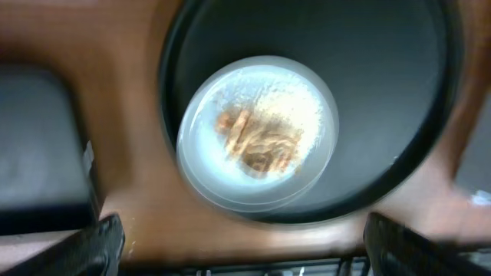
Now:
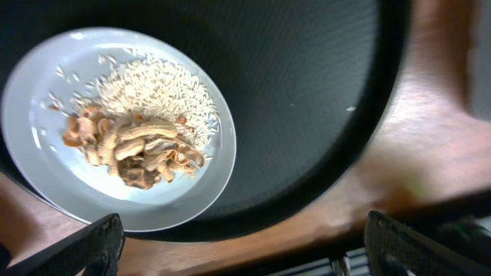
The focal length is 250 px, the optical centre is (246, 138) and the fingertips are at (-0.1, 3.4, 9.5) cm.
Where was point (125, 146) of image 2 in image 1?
[259, 146]
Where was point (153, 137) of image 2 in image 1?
[278, 145]
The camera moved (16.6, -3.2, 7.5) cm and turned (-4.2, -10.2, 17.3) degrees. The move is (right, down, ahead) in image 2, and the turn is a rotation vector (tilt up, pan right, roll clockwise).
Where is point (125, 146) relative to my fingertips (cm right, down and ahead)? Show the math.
Same point in image 1: (259, 146)
Lens distortion: small
With the camera's turn undone = (259, 146) rotated by (4.2, 10.2, -17.3) degrees = (303, 117)
Disparity in x = 303 - 125 = 178 px
Pixels from centre = 303 - 246 = 57 px
Depth = (focal length * move right - pixels from centre * move ahead) / disparity = (250 * 16.6 - 57 * 7.5) / 178 = (4150 - 427.5) / 178 = 3722.5 / 178 = 20.9 cm
Right of the camera = (x - centre x) * depth / focal length = (125 - 246) * 20.9 / 250 = -10.1 cm
Down from the camera = (y - centre y) * depth / focal length = (146 - 138) * 20.9 / 250 = 0.7 cm
Offset = (right, down, depth) - fingertips = (-10.1, 0.7, 20.9) - (-0.1, 3.4, 9.5) = (-10.0, -2.7, 11.4) cm
Would the fingertips close on that exact spot? no
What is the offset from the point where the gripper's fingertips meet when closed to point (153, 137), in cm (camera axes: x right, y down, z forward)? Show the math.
Same point in image 1: (278, 145)
Lens distortion: small
With the camera's turn undone = (278, 145) rotated by (4.2, 10.2, -17.3) degrees = (322, 110)
Disparity in x = 322 - 153 = 169 px
Pixels from centre = 322 - 246 = 76 px
Depth = (focal length * move right - pixels from centre * move ahead) / disparity = (250 * 16.6 - 76 * 7.5) / 169 = (4150 - 570) / 169 = 3580 / 169 = 21.2 cm
Right of the camera = (x - centre x) * depth / focal length = (153 - 246) * 21.2 / 250 = -7.9 cm
Down from the camera = (y - centre y) * depth / focal length = (137 - 138) * 21.2 / 250 = -0.1 cm
Offset = (right, down, depth) - fingertips = (-7.9, -0.1, 21.2) - (-0.1, 3.4, 9.5) = (-7.8, -3.5, 11.7) cm
Would the fingertips close on that exact spot? no
